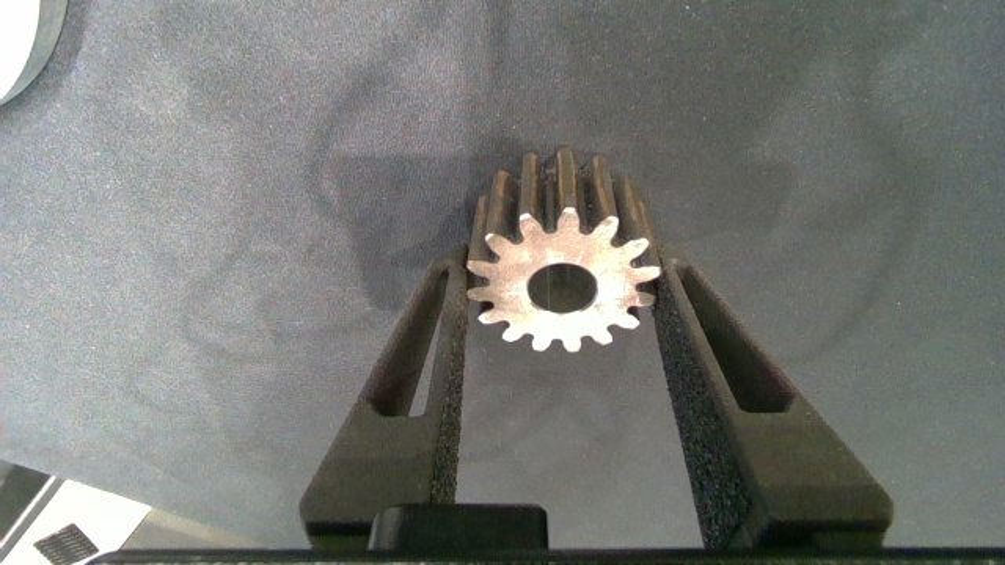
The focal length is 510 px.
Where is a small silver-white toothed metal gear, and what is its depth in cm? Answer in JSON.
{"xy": [562, 259], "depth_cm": 10.8}
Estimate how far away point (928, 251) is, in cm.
13.4
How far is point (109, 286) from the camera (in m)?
0.156
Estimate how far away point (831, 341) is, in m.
0.158
